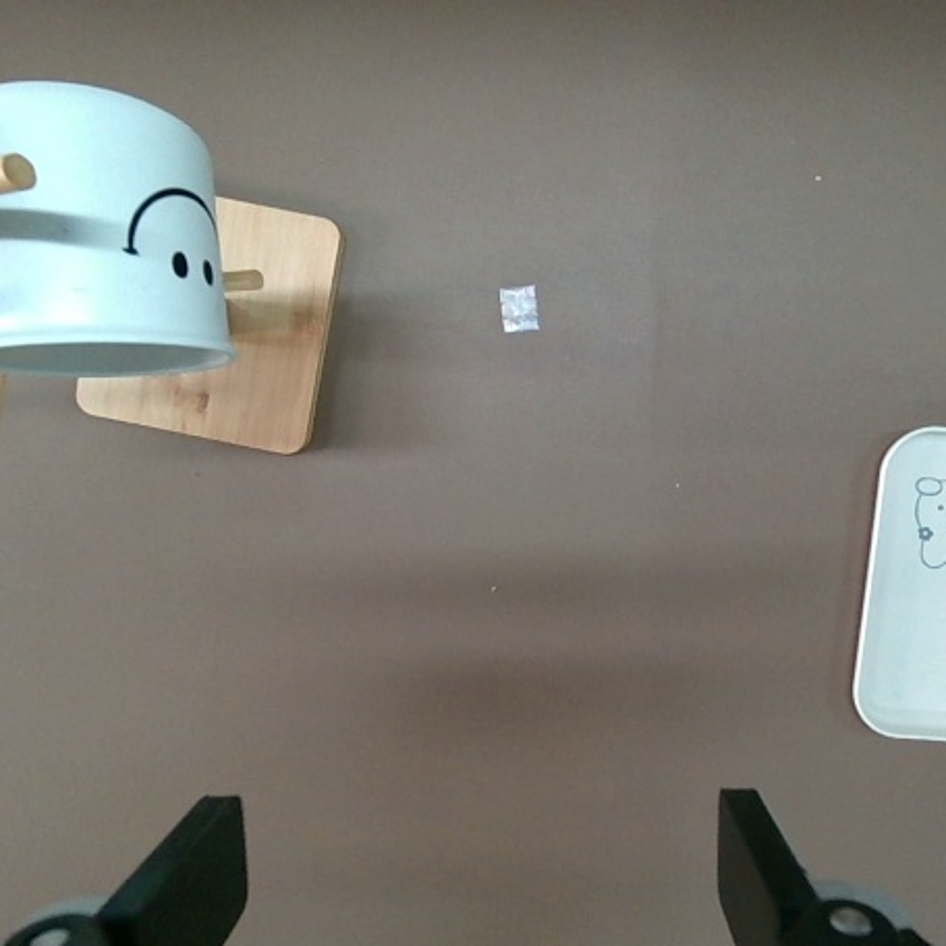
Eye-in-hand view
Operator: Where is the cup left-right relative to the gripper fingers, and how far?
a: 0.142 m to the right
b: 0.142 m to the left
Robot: b
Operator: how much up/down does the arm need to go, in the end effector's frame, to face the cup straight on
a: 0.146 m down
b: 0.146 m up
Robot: b
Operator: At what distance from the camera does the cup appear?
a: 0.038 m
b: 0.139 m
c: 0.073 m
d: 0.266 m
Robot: d
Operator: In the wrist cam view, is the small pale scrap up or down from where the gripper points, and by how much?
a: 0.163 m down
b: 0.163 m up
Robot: b
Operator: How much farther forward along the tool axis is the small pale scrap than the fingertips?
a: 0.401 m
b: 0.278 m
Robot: a
